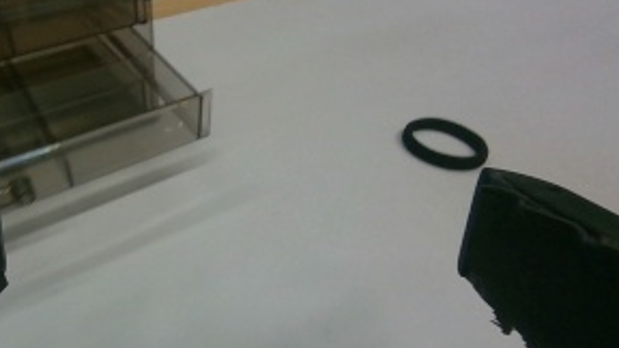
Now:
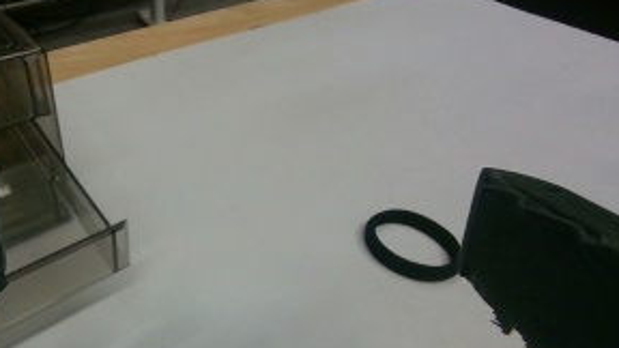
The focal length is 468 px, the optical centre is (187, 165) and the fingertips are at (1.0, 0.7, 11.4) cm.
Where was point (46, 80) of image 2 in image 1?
out of view
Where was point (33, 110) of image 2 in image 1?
[132, 18]
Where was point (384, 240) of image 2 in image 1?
[419, 140]
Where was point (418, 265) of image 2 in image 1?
[449, 157]
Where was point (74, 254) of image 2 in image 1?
[158, 120]
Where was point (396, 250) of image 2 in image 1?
[430, 146]
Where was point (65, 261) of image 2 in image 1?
[149, 127]
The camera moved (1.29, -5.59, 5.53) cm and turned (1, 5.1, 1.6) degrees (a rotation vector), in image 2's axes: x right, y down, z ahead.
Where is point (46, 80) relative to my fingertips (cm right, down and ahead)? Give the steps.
Match in image 1: out of view, so can't triangulate
Estimated depth ≈ 21.0 cm
Right of the camera = (x - centre x) · depth / focal length = (46 - 187) · 21.0 / 468 = -6.3 cm
Down from the camera = (y - centre y) · depth / focal length = (80 - 165) · 21.0 / 468 = -3.8 cm
From the fingertips = (right, down, depth) - fingertips = (-6.3, -3.8, 21.0) - (1.0, 0.7, 11.4) = (-7.3, -4.5, 9.6) cm
If I closed now, would that point be between the fingertips? no
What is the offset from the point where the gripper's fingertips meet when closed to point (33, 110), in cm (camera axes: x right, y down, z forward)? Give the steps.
Match in image 1: (132, 18)
Lens distortion: small
With the camera's turn undone = (132, 18) rotated by (-1, -5.1, -1.6) degrees = (86, 27)
Parallax in y = 27 - 110 = -83 px
Pixels from centre = 27 - 165 = -138 px
Depth = (focal length · move down - pixels from centre · move ahead) / parallax = (468 · (-5.59) - (-138) · 5.53) / (-83) = (-2616.12 - (-763.14)) / (-83) = -1852.98 / (-83) = 22.3 cm
Right of the camera = (x - centre x) · depth / focal length = (33 - 187) · 22.3 / 468 = -7.3 cm
Down from the camera = (y - centre y) · depth / focal length = (110 - 165) · 22.3 / 468 = -2.6 cm
From the fingertips = (right, down, depth) - fingertips = (-7.3, -2.6, 22.3) - (1.0, 0.7, 11.4) = (-8.3, -3.3, 10.9) cm
If I closed now, would that point be between the fingertips? no
